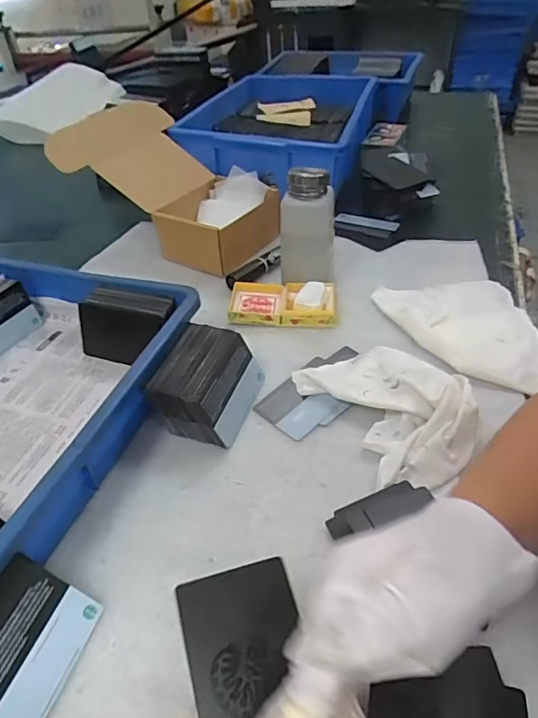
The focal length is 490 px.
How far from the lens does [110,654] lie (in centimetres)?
28.6

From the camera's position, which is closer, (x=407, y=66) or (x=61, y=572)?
(x=61, y=572)

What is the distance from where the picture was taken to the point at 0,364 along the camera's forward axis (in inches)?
18.53

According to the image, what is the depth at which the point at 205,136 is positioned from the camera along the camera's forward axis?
64.2 cm

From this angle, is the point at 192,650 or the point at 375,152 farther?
the point at 375,152

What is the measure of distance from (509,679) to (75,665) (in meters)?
0.241

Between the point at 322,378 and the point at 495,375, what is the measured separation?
15.3 cm

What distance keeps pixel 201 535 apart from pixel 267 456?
78mm

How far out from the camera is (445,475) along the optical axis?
1.163ft

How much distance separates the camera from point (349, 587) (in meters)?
0.202

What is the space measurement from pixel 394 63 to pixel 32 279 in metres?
0.910

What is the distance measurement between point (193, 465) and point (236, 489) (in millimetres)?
41

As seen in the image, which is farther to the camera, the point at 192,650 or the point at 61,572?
the point at 61,572

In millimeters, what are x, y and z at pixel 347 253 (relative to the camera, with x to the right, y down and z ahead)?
(95, -129, 603)

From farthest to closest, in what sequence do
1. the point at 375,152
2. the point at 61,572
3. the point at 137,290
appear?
the point at 375,152 → the point at 137,290 → the point at 61,572

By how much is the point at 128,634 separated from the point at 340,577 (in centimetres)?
16.2

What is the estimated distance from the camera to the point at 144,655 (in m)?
0.285

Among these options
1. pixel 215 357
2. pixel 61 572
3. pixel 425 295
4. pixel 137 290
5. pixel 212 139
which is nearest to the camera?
pixel 61 572

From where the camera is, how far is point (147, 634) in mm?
294

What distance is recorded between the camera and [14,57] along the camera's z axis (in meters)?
1.835

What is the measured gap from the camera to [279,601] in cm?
23.1

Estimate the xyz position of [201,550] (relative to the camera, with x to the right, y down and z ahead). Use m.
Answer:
(-0.045, 0.128, 0.330)

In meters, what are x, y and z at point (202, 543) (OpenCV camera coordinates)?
(-0.045, 0.125, 0.334)
